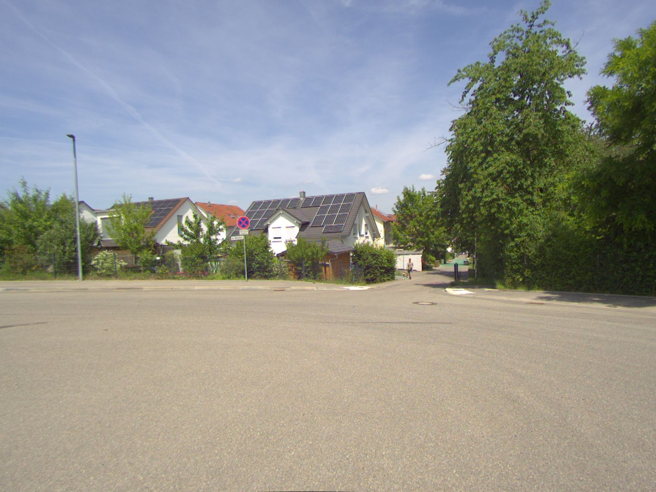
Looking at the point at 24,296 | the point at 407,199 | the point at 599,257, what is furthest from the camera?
the point at 407,199

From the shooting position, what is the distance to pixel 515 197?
17650 mm

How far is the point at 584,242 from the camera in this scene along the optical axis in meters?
15.0

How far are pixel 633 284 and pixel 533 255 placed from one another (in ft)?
11.0

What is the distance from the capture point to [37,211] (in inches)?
798

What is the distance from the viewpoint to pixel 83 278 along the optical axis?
56.0 ft

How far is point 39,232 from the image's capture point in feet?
67.4

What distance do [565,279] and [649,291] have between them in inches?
96.8

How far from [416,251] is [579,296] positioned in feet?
130

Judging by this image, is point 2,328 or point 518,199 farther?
point 518,199

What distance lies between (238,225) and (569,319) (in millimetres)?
13533

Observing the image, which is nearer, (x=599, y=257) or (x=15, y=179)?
(x=599, y=257)

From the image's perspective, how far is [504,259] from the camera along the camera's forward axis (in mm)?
18645

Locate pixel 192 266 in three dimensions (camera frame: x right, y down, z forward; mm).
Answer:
(-6481, 951, 18986)

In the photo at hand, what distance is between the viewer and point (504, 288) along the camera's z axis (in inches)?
663

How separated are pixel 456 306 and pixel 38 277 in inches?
674

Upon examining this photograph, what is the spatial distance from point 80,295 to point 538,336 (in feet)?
41.9

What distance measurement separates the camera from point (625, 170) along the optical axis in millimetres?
13179

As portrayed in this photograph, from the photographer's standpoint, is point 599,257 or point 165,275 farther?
point 165,275

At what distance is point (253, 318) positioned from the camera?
8993 millimetres

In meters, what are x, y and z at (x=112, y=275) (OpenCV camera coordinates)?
(-9.72, 1.28, 17.76)

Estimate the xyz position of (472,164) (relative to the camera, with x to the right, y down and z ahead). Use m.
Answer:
(6.30, -3.45, 18.06)

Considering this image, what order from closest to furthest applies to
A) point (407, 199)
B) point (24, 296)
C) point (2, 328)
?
point (2, 328)
point (24, 296)
point (407, 199)
